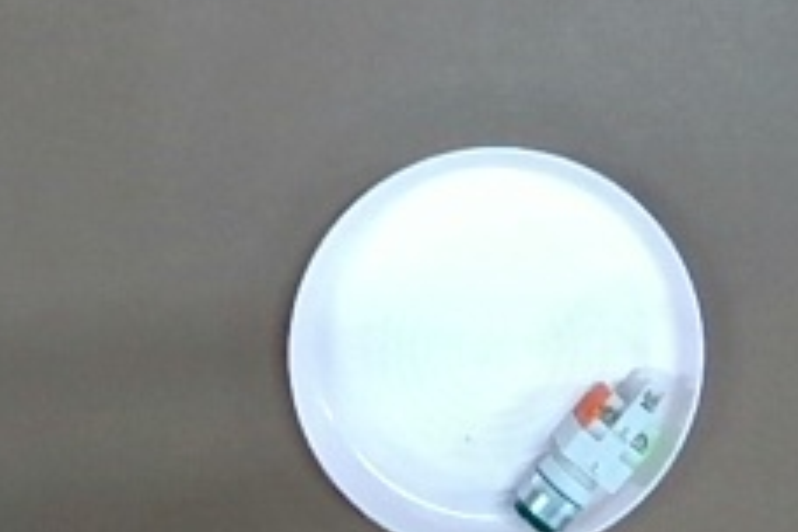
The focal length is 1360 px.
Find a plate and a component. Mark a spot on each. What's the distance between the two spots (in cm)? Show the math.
Plate: at (442, 334), depth ≈ 61.7 cm
Component: at (582, 446), depth ≈ 59.3 cm
Offset in the image plane ≈ 7.7 cm
Depth offset = 61.7 - 59.3 = 2.4 cm
Straight-line distance = √(offset in the image plane² + depth offset²) = √(7.7² + 2.4²) = 8.1 cm
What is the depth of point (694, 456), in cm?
62.2
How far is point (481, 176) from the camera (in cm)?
60.8
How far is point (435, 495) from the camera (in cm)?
62.0
